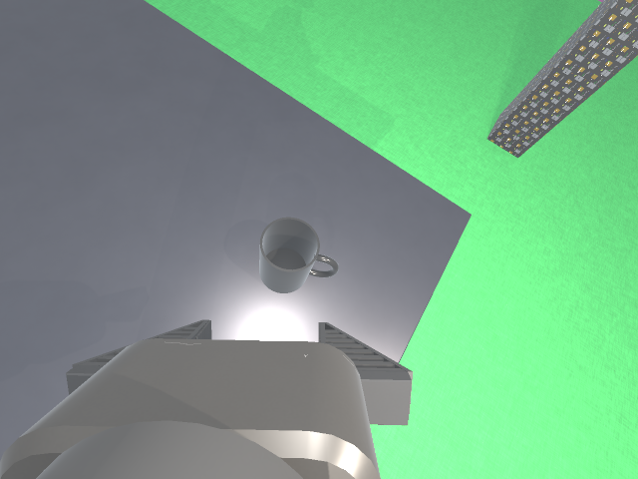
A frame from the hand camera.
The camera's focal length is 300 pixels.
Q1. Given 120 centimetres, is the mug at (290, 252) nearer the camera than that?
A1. yes

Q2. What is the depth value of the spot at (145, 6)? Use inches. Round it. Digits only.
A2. 26

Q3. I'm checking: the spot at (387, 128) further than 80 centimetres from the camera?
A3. yes

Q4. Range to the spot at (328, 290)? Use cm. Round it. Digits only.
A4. 47

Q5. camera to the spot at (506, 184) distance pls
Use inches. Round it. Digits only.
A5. 68

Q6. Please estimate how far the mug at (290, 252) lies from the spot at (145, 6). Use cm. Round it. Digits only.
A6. 66

